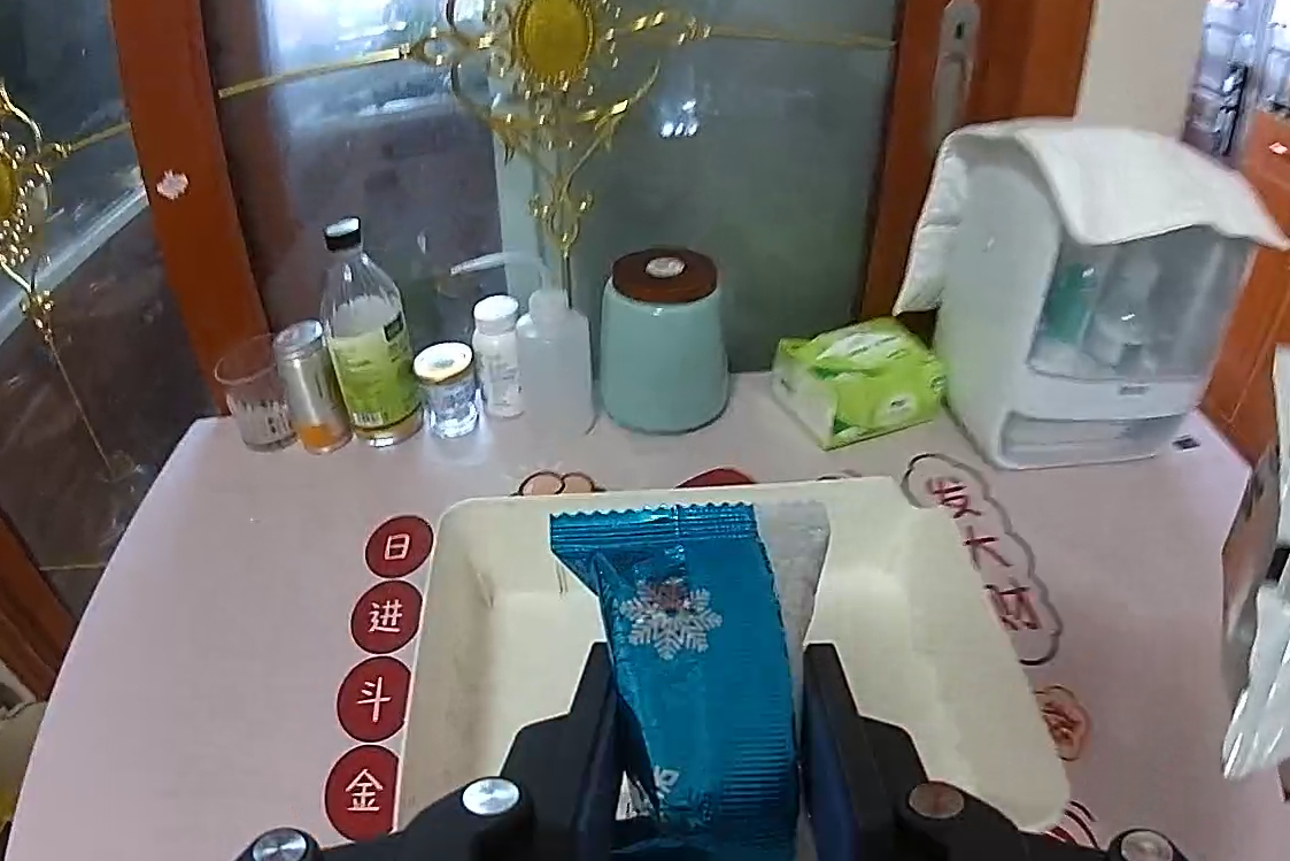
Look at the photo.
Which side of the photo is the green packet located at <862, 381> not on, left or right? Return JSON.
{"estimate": "left"}

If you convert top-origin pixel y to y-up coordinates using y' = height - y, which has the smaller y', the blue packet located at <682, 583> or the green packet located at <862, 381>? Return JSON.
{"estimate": "the blue packet"}

